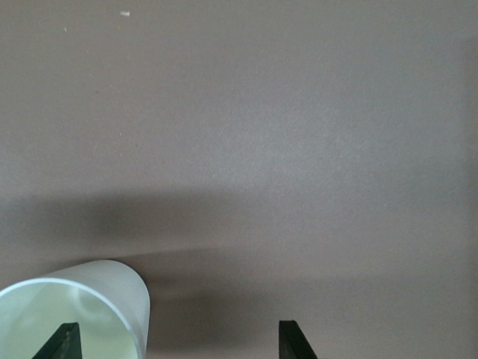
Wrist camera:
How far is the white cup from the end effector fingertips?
4.5 cm.
